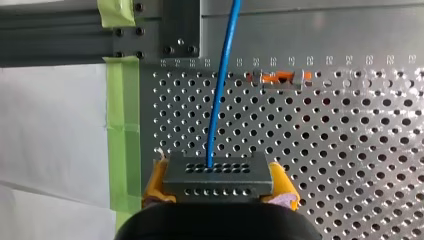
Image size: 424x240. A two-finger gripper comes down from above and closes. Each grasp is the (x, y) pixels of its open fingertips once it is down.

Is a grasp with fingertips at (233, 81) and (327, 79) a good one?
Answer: Yes

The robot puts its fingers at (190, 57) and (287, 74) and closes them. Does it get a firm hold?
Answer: No

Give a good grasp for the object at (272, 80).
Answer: [[275, 103], [280, 58]]

